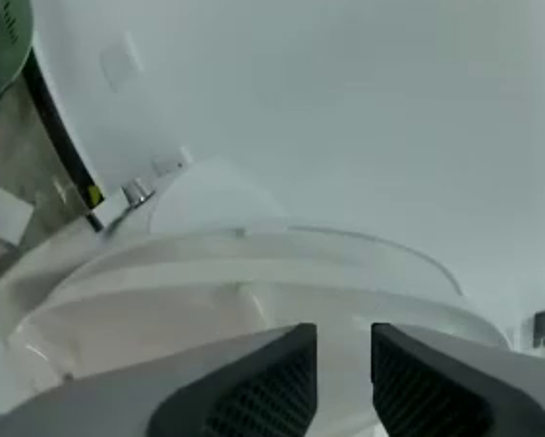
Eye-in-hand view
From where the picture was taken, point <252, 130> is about 53.6 cm away.
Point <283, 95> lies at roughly 48.2 cm from the camera.
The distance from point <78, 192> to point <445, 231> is 93.8 cm.
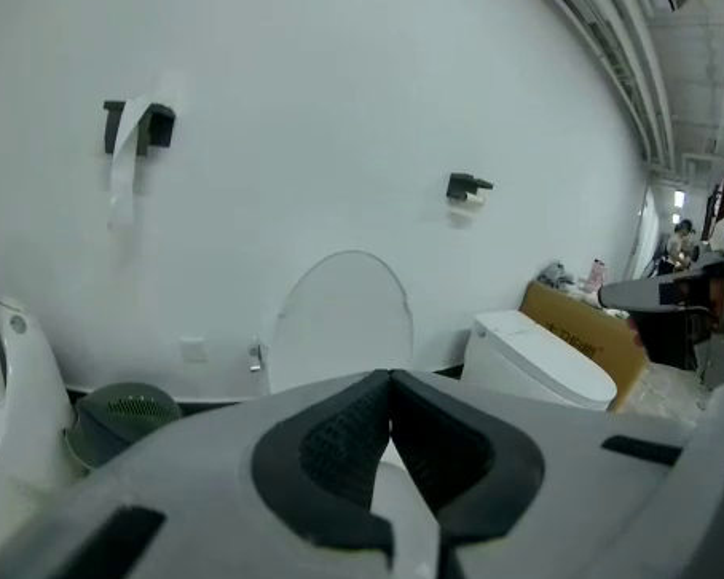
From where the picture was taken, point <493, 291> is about 126.8 cm away.
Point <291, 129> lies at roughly 61.3 cm from the camera.
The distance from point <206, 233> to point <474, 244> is 109.3 cm.
